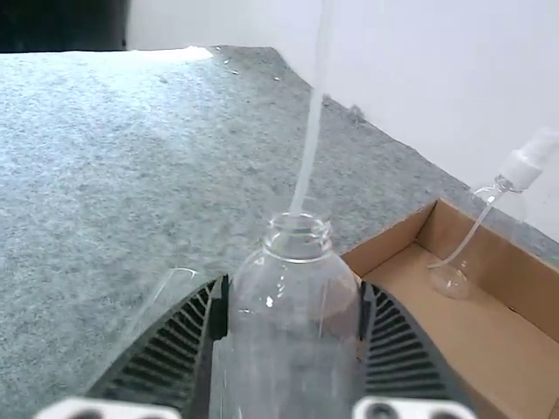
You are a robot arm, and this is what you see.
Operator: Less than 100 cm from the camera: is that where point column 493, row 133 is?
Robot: yes
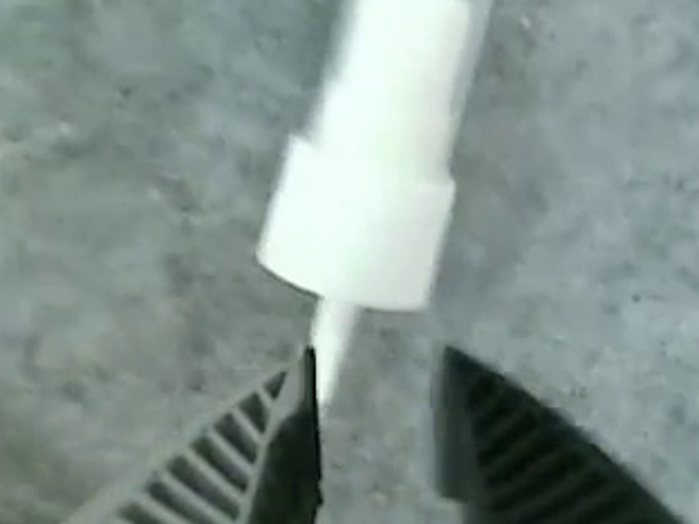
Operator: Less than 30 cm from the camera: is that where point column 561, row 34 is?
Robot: yes
